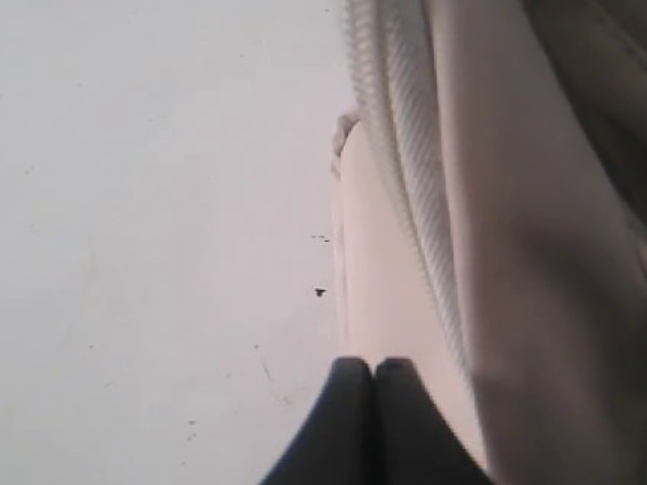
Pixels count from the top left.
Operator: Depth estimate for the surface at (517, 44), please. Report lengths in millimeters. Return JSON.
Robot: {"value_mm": 106}
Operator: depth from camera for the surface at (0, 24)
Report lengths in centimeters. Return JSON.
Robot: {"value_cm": 54.9}
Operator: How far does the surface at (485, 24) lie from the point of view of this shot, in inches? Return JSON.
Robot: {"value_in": 4.0}
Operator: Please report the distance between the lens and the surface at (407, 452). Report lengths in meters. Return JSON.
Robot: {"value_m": 0.087}
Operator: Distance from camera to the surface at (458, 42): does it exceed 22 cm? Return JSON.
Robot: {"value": false}
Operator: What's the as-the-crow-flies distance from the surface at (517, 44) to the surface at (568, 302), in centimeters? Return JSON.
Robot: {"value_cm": 4.0}
